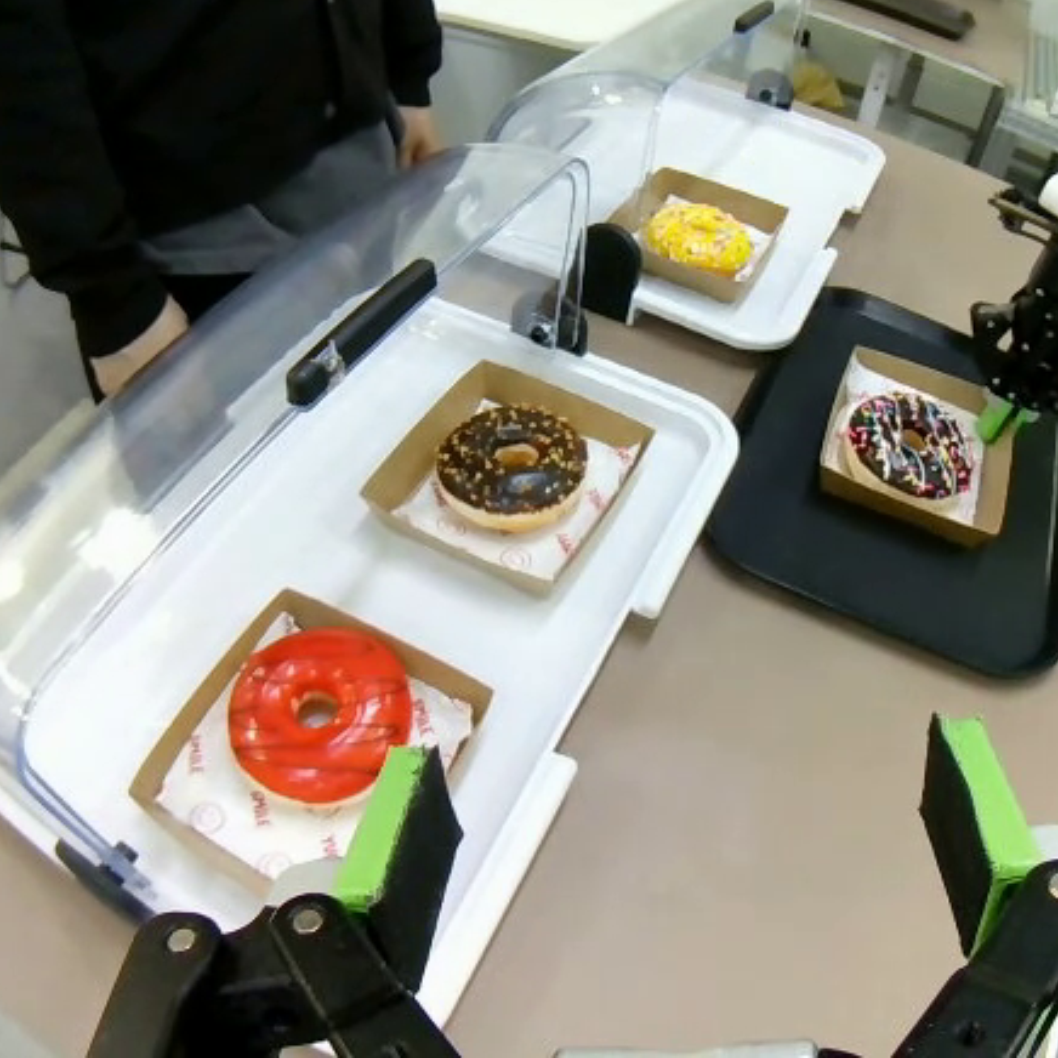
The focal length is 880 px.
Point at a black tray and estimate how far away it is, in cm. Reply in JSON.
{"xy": [991, 607], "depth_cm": 55.6}
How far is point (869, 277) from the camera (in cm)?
79.3
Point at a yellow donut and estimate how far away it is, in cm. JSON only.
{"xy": [695, 234], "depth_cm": 72.8}
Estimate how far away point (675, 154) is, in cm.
87.4
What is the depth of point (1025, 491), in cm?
63.6
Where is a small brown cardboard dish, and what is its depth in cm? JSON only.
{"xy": [668, 183], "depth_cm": 80.7}
